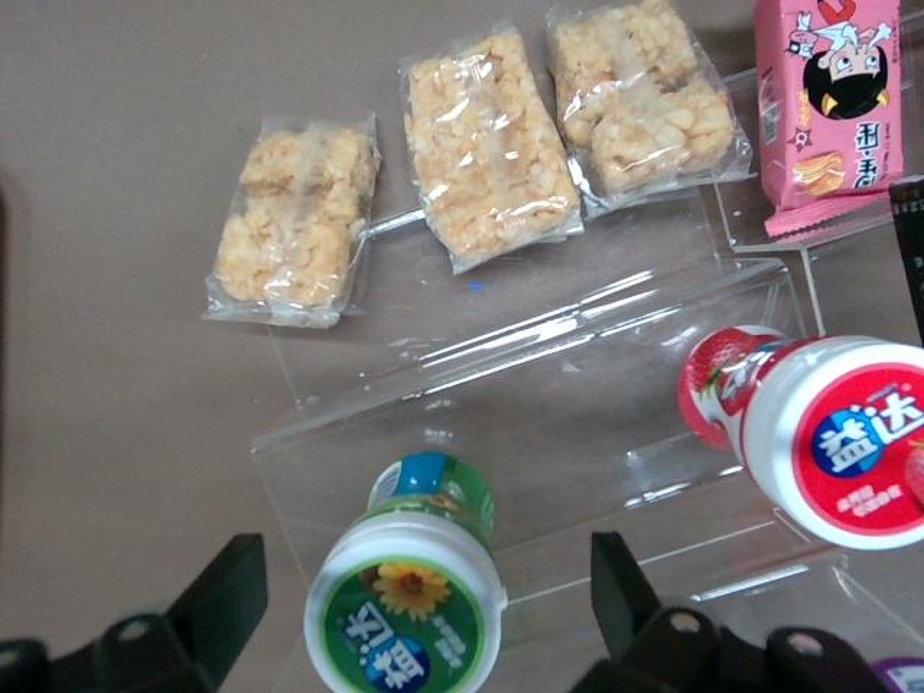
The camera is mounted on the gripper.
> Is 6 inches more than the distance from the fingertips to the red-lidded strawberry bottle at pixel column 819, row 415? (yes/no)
Yes.
